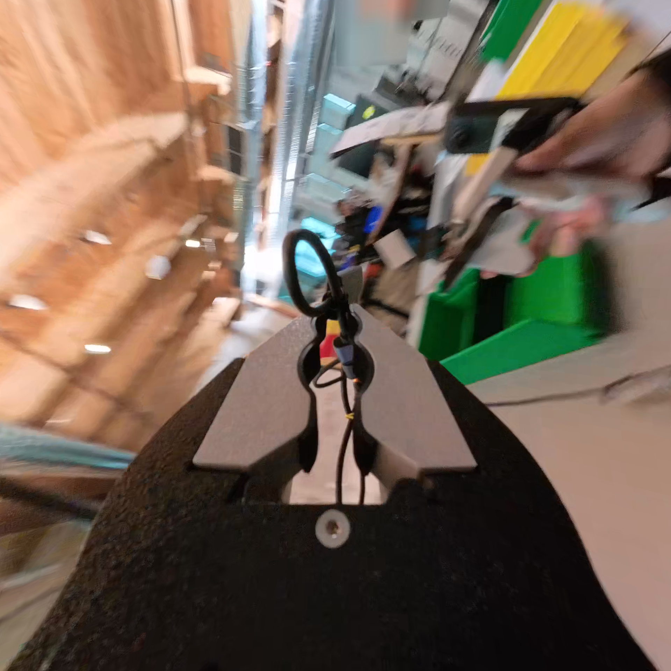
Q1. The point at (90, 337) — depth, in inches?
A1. Seen from the camera, the point at (90, 337) lies at a depth of 115.5 in.

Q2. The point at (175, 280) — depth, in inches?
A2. Seen from the camera, the point at (175, 280) lies at a depth of 188.0 in.

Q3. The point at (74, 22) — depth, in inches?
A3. Seen from the camera, the point at (74, 22) lies at a depth of 80.6 in.

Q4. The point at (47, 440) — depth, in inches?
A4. Seen from the camera, the point at (47, 440) lies at a depth of 93.3 in.

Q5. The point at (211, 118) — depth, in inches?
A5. Seen from the camera, the point at (211, 118) lies at a depth of 158.5 in.

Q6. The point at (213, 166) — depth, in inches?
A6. Seen from the camera, the point at (213, 166) lies at a depth of 176.5 in.

